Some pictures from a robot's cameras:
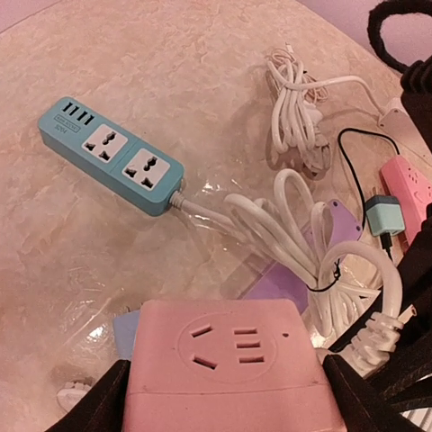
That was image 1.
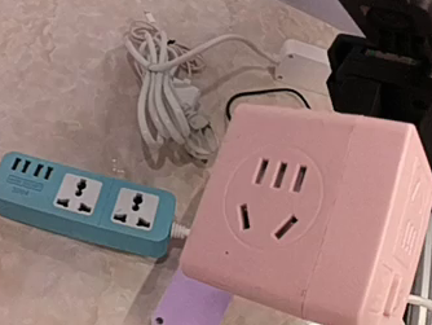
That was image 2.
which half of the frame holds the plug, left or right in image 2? Right
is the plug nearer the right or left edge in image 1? Right
